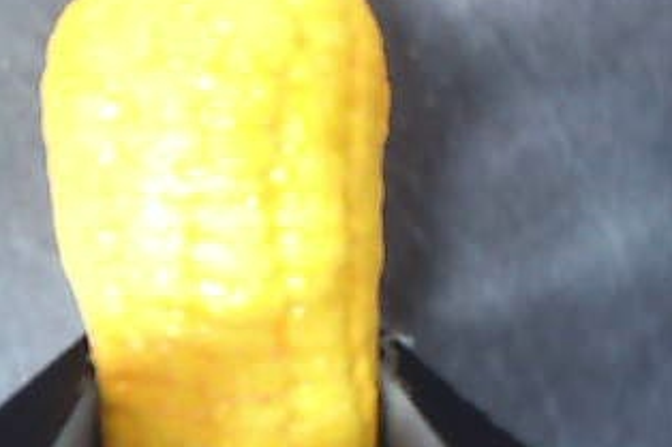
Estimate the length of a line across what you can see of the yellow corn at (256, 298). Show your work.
Real size ≈ 3.3 cm
Opposite edges: (81, 304), (376, 295)
Size in the image = sqrt((376 - 81)^2 + (304 - 295)^2) = 295 px
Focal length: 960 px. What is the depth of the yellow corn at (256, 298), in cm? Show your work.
Depth = focal length * real size / size in the image = 960 * 3.3 / 295 = 10.7 cm
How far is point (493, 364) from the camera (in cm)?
13.7
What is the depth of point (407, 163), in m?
0.136
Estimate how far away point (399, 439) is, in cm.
11.1
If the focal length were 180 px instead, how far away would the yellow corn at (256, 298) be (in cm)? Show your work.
Depth = focal length * real size / size in the image = 180 * 3.3 / 295 = 2.0 cm
